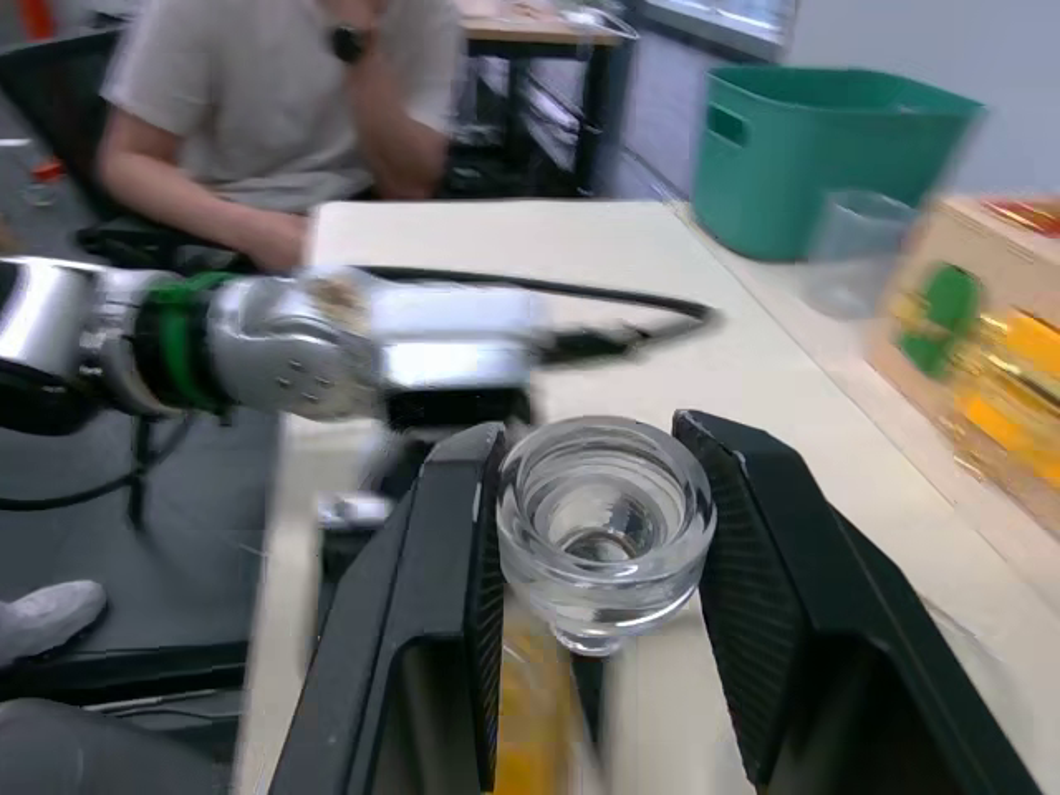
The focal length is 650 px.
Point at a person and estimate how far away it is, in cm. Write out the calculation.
Pixel: (280, 81)
Opposite edges: (103, 136), (448, 136)
Size in pixels = 448 − 103 = 345 px
Actual size ≈ 45.6 cm
Depth = focal length × actual size ÷ size in pixels = 650 × 45.6 ÷ 345 = 85.9 cm
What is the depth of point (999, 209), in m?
0.420
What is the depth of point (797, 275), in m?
0.620
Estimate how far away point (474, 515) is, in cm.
7.0
